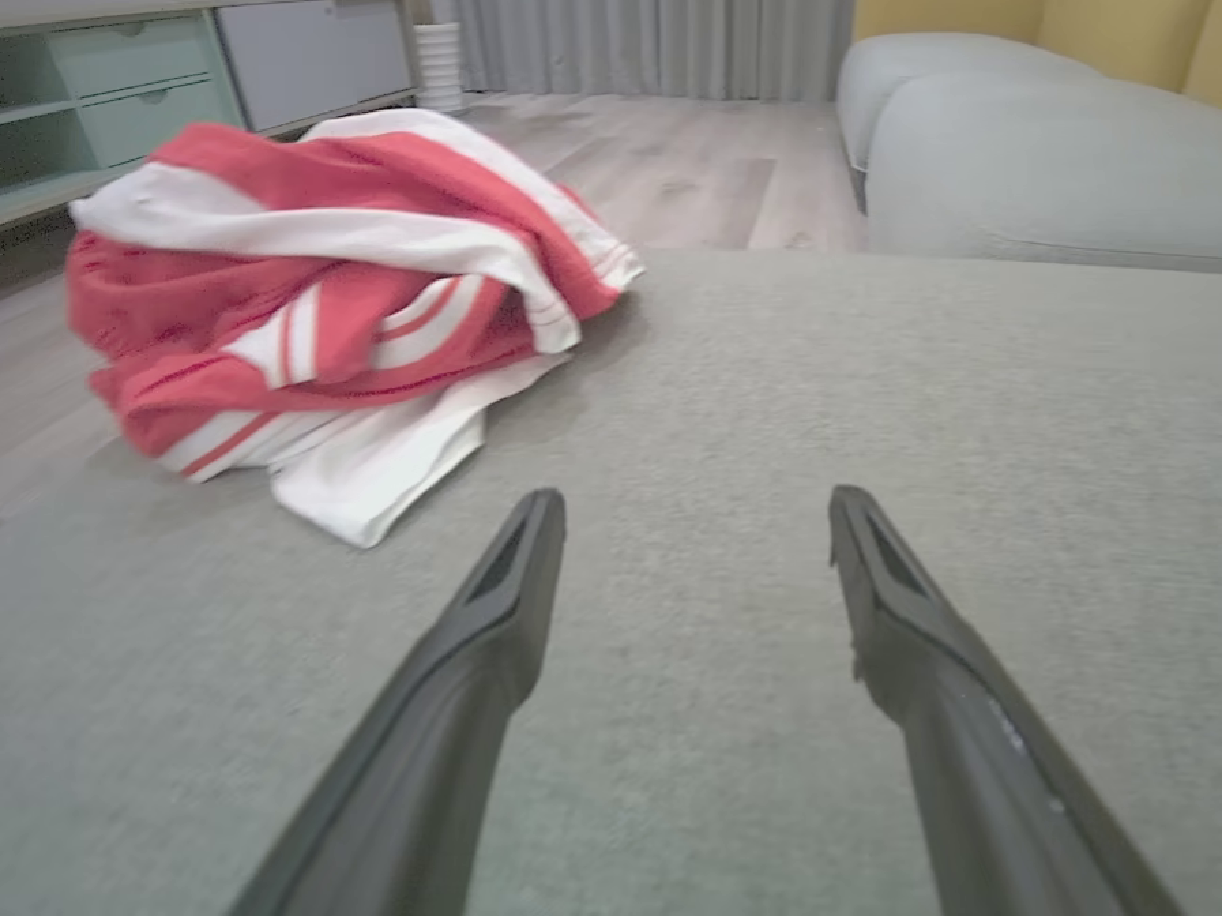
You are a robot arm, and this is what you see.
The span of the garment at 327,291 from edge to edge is 18.2 cm.
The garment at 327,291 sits 23.6 cm from the camera.
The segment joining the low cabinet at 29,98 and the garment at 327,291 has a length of 189.5 cm.
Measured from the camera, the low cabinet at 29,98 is 137.1 cm away.
